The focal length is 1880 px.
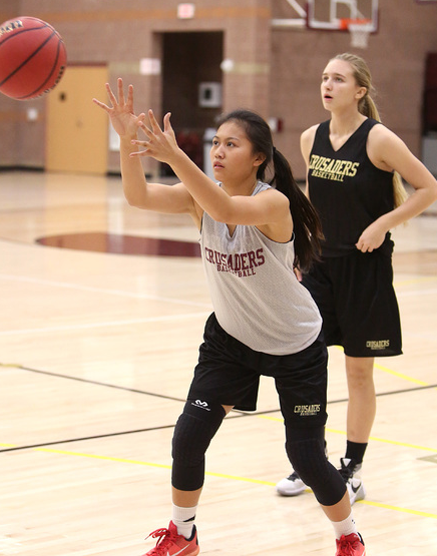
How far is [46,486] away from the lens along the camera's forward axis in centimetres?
679

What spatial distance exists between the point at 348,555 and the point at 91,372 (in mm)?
4751

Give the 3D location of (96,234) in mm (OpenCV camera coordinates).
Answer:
(-1389, -492, 21385)

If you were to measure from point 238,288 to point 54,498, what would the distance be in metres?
1.52

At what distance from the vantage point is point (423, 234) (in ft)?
76.1

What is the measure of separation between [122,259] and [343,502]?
1259 cm

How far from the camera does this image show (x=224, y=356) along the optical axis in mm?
5574

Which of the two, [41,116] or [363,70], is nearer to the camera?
[363,70]

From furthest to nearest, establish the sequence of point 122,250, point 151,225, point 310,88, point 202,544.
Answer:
point 310,88 → point 151,225 → point 122,250 → point 202,544

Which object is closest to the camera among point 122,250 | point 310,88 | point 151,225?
point 122,250

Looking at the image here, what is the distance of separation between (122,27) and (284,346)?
31566 mm

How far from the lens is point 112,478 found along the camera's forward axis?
23.0ft

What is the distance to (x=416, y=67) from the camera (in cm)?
3809

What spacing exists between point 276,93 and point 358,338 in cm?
2803

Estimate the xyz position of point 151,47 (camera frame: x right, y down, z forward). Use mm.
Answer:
(-1277, -4416, 35947)

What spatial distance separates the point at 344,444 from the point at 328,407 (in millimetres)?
982

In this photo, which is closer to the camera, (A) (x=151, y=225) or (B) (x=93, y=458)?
(B) (x=93, y=458)

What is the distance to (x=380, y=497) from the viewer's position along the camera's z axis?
682 centimetres

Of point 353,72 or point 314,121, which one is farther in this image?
point 314,121

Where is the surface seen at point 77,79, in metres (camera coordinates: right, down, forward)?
(-2.88, -4.05, 38.31)

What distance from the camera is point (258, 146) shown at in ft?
17.5

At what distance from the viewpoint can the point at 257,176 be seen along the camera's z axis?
553 centimetres

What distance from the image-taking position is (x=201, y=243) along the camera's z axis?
18.2ft
